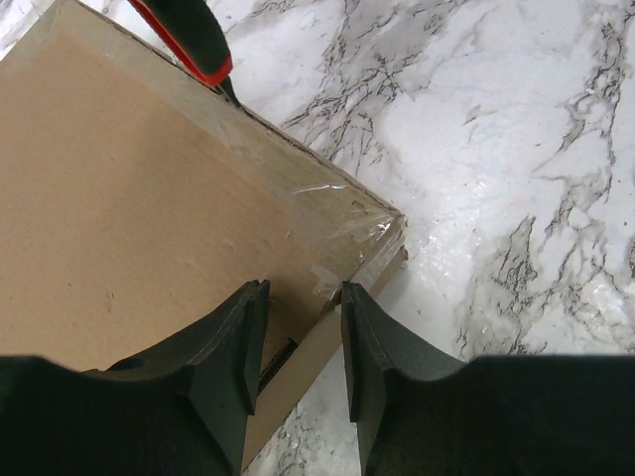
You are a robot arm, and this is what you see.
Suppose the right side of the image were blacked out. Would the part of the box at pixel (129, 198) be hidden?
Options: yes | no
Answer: no
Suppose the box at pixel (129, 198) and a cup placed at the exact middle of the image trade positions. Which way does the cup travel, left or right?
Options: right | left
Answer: left
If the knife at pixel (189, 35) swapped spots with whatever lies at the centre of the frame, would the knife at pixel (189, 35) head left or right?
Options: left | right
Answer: right
